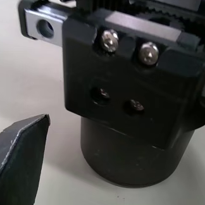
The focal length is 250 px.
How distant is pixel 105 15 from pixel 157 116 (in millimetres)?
30

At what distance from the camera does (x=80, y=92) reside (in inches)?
2.84

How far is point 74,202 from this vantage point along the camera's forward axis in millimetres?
96

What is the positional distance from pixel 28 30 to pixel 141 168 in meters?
0.063

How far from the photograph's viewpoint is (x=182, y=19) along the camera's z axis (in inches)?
3.27

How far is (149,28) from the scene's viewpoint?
6.3 centimetres

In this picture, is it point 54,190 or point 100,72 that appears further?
point 54,190

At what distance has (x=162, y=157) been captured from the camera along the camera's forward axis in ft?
0.295

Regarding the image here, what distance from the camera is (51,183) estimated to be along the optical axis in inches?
4.01

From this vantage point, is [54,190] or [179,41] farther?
[54,190]

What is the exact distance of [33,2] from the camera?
7.9 cm

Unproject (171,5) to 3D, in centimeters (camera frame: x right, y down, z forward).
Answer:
(2.5, -3.5, 8.8)

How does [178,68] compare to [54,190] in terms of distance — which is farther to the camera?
[54,190]

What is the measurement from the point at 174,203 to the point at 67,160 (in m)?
0.048

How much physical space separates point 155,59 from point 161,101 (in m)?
0.011

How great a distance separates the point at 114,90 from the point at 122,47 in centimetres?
1.2

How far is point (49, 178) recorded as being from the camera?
0.104 metres

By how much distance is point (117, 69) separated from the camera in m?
0.063

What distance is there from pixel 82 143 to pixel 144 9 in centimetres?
6.0

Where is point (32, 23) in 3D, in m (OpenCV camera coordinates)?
(-0.022, -0.025, 0.079)

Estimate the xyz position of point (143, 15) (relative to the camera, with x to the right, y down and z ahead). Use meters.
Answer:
(0.014, -0.029, 0.083)
